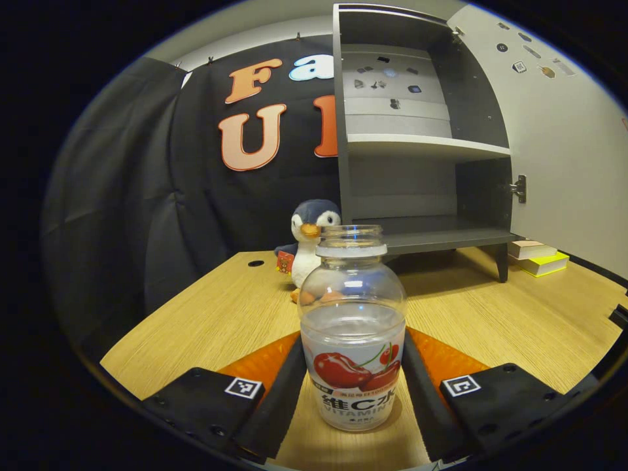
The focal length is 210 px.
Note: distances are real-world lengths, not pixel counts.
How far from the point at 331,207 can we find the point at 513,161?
390 mm

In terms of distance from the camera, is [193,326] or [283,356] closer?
[283,356]

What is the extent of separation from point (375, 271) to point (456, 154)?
0.42 m

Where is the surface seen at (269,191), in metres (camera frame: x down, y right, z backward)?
(-0.195, -0.183, -0.811)

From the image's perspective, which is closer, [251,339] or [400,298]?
[400,298]

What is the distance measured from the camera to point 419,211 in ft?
1.80

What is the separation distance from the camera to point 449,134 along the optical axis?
0.49m

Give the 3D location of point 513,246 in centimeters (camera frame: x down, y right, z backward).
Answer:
(3.1, 48.5, -34.0)

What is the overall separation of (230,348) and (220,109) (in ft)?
3.40

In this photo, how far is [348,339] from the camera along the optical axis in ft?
0.31

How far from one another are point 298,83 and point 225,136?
410mm

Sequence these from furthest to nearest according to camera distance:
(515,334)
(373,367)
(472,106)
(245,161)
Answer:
(245,161)
(472,106)
(515,334)
(373,367)

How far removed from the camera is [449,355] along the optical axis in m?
0.08

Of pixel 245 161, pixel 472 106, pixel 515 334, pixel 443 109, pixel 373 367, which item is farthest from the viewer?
pixel 245 161

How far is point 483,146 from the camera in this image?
253 mm

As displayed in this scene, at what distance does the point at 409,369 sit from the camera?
0.09 meters

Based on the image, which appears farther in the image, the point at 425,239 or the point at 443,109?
the point at 443,109

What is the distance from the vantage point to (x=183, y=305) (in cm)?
42.0

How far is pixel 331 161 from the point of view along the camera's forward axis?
2.421 ft

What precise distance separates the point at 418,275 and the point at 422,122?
52.1cm

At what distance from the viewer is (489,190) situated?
0.35 meters

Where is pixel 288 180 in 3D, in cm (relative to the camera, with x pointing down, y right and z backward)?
(-24.2, -10.3, -78.8)

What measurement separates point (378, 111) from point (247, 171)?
56.1cm
